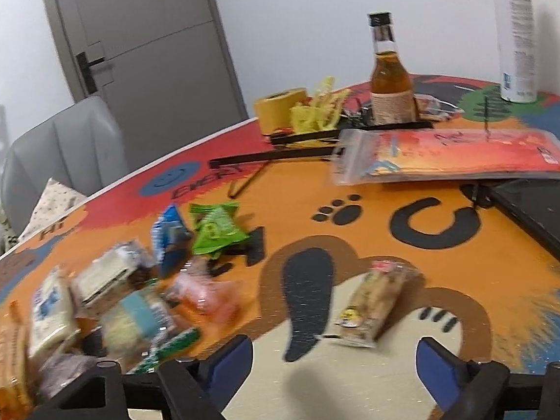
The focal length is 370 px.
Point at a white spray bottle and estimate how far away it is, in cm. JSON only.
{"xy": [516, 30], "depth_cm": 39.0}
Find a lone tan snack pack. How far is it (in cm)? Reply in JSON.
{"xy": [373, 302], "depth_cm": 18.7}
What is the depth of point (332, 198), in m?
0.319
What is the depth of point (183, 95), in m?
1.742
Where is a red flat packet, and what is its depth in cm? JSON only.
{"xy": [448, 157], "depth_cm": 29.3}
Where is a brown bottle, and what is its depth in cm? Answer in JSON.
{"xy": [387, 73], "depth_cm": 37.6}
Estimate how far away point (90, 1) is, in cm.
120.6
